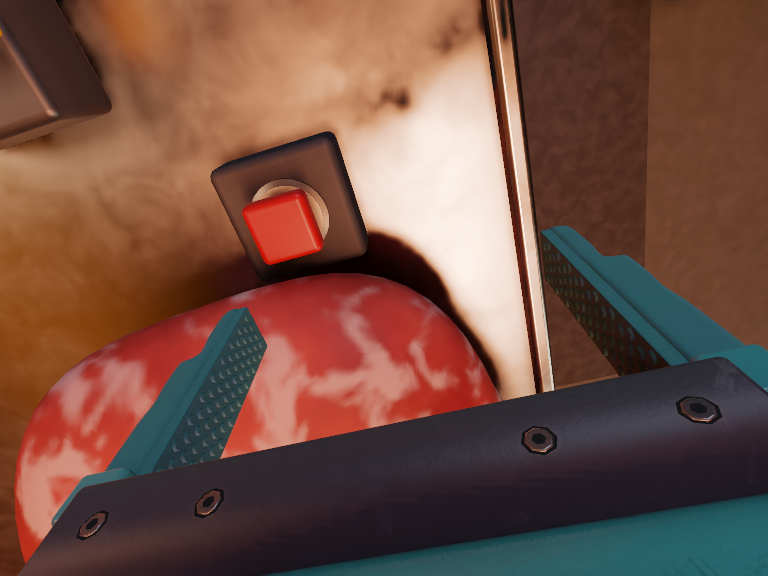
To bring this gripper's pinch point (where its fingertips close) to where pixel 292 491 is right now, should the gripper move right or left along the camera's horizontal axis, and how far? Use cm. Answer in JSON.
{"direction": "left", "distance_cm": 1.7}

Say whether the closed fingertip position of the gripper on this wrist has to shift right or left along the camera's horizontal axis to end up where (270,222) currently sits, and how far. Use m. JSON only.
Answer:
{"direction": "left", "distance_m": 0.093}

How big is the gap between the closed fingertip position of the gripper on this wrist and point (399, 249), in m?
0.267

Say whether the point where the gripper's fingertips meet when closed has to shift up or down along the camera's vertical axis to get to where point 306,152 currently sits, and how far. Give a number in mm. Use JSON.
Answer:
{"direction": "up", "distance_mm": 112}

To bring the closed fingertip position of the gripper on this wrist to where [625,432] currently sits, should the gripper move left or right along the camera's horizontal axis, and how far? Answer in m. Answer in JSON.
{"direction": "right", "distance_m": 0.028}

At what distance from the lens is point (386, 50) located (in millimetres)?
332

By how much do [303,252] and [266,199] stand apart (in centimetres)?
5.0

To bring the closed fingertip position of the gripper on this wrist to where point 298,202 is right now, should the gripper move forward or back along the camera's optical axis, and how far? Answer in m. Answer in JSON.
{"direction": "forward", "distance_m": 0.156}

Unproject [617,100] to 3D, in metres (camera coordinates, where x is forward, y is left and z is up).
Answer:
(1.139, -0.661, 0.531)

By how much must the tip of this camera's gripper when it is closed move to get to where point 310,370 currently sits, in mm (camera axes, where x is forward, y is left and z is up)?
(145, 58, -59)

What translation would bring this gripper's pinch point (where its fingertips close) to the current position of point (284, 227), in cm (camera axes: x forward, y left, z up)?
(16.5, 8.2, 5.0)

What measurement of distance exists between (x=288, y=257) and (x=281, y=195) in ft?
0.165

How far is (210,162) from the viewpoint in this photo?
0.373 m

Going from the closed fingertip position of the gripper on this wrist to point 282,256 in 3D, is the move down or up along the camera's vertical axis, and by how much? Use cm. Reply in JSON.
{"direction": "up", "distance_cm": 2.8}

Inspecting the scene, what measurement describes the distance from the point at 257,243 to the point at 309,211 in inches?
1.98

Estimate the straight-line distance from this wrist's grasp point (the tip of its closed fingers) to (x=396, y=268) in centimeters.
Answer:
27.5

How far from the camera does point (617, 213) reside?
4.252 feet

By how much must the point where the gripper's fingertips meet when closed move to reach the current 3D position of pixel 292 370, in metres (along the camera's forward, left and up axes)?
(0.143, 0.071, -0.059)

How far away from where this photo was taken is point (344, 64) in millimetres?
337

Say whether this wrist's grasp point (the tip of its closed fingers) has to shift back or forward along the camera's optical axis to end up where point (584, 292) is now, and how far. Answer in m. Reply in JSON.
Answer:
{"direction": "back", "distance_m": 0.043}
